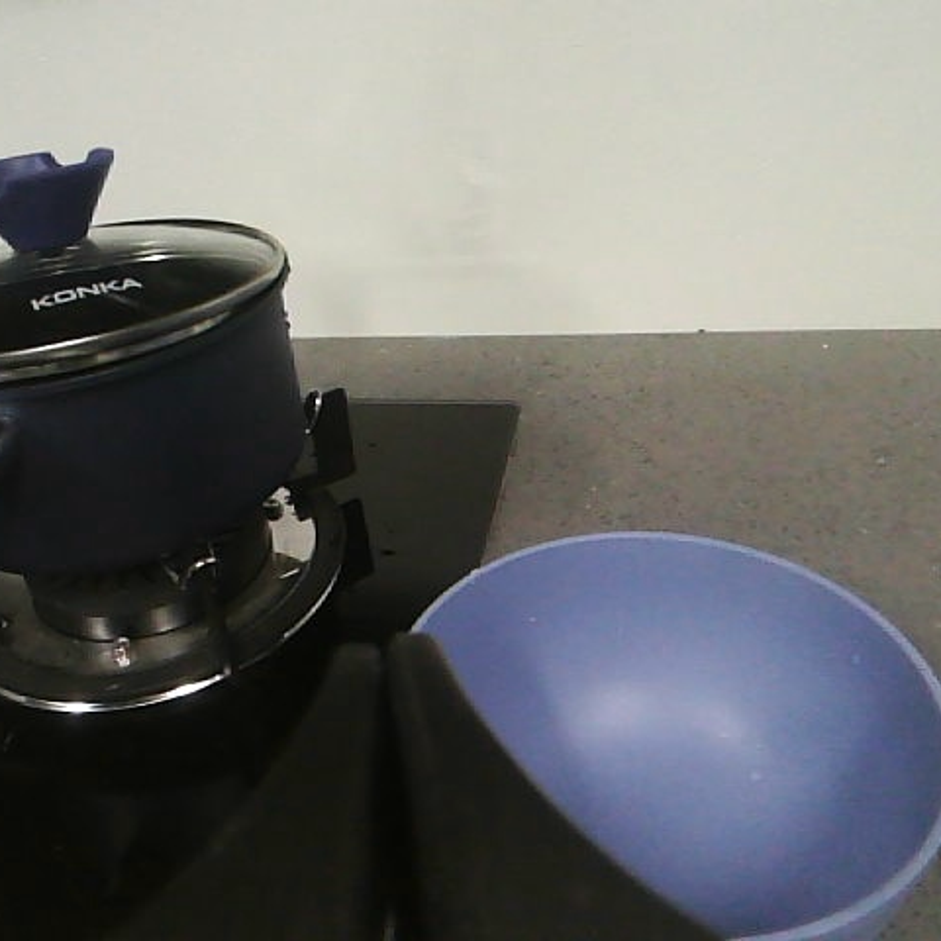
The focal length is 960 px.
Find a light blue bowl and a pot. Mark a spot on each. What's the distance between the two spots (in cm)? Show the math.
Light blue bowl: pixel (730, 724), depth ≈ 32.4 cm
Pot: pixel (87, 387), depth ≈ 31.9 cm
Difference across the image ≈ 24.3 cm
Depth difference = 32.4 - 31.9 = 0.5 cm
Straight-line distance = √(difference across the image² + depth difference²) = √(24.3² + 0.5²) = 24.3 cm
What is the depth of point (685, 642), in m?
0.332
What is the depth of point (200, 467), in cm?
35.4
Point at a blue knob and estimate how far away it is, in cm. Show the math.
Pixel: (34, 200)
Edge pixels: (26, 156), (32, 250)
Size in the image = √((32 - 26)² + (250 - 156)²) = 94 px
Real size ≈ 3.6 cm
Depth = focal length · real size / size in the image = 960 · 3.6 / 94 = 36.8 cm
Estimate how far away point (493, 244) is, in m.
0.624
